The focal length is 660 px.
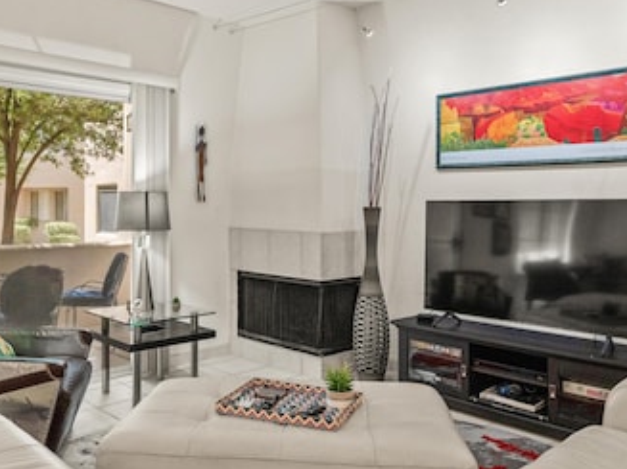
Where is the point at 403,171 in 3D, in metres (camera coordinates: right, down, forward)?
(0.60, -0.42, 4.55)

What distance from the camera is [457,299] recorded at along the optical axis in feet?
13.2

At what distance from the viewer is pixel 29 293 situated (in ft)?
13.8

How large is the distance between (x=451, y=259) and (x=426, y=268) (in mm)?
206

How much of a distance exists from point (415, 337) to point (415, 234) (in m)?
0.81

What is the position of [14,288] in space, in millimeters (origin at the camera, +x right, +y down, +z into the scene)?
(-1929, 346, 4111)

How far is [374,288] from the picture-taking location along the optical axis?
4.35m

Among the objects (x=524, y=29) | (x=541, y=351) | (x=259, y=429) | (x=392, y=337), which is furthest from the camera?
(x=392, y=337)

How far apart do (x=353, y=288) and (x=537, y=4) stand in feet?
7.00

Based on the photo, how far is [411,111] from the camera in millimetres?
4521

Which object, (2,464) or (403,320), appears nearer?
(2,464)

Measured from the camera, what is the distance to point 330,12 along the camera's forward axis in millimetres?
4653

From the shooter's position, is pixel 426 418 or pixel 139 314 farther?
pixel 139 314

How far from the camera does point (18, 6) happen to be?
12.8 feet

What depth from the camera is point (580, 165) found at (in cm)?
376

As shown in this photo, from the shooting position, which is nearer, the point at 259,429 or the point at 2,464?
the point at 2,464

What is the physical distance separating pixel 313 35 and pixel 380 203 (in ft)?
4.08

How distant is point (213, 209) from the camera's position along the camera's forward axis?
5147mm

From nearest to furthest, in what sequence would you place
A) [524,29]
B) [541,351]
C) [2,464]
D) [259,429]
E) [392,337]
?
[2,464] < [259,429] < [541,351] < [524,29] < [392,337]

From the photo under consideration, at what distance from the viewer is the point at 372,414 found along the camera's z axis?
2362 millimetres

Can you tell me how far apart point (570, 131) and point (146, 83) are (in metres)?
2.80

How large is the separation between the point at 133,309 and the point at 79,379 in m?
1.06

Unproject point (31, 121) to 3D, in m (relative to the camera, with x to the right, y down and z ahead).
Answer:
(-1.83, -0.73, 4.20)
